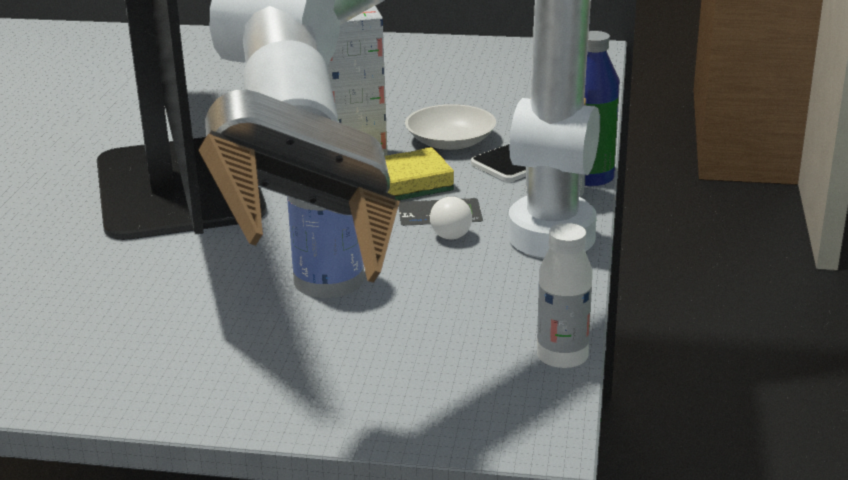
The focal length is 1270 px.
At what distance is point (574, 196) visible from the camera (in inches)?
48.63

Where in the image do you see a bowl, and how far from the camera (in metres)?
(450, 126), 1.523 metres

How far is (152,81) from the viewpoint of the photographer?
4.296ft

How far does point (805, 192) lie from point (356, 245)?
5.616 feet

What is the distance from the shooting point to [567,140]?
1186 millimetres

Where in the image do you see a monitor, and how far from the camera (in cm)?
[125,169], 142.2 cm

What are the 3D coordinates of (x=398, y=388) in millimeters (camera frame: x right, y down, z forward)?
(-21, 124, 1055)

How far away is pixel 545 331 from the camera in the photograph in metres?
1.07

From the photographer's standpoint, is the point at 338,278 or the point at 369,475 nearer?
the point at 369,475

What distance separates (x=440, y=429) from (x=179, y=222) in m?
0.43

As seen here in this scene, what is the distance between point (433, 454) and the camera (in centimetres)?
97.7

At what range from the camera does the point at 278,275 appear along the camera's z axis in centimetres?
122.5

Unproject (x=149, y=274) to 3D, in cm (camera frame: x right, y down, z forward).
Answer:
(-26.7, 3.4, 123.2)

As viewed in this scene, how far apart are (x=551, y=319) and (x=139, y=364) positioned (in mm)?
357

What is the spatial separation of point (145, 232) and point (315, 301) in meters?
0.23

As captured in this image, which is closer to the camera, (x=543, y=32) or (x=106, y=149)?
(x=543, y=32)

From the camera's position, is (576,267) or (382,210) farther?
(576,267)

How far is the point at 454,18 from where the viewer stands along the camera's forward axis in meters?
1.82

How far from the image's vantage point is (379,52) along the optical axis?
4.474 feet
